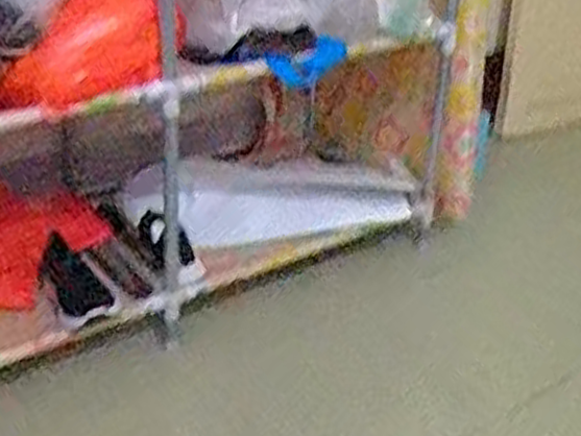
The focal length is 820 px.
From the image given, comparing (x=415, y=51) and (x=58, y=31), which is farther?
(x=415, y=51)

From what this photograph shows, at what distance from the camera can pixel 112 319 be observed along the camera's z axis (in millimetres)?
1371

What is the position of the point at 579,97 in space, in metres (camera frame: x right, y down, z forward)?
(0.817, -0.341, 2.305)

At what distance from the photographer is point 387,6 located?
1463mm

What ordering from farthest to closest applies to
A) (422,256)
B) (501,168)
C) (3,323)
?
(501,168)
(422,256)
(3,323)

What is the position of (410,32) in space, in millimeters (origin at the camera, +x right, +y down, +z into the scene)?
(225, -347, 1538)

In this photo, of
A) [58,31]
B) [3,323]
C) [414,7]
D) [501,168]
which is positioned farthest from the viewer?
[501,168]

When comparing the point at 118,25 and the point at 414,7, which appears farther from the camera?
the point at 414,7

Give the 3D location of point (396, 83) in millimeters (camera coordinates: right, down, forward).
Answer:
(227, -286, 1751)

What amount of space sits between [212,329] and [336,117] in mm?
616

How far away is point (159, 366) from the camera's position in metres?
1.47

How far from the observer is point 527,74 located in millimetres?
2279

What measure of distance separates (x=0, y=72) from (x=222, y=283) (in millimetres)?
560

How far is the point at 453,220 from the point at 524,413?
1.737 feet

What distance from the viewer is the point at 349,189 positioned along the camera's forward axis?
1729 mm

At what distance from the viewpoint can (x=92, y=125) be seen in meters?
1.42

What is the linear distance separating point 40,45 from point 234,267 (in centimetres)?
55.9

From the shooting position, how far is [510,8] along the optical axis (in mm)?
2206

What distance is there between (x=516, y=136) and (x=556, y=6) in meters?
0.37

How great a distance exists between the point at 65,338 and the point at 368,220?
65.0 cm

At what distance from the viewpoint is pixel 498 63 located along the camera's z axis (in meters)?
2.28

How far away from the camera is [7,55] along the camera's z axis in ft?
3.93

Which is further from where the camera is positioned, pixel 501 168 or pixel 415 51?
pixel 501 168
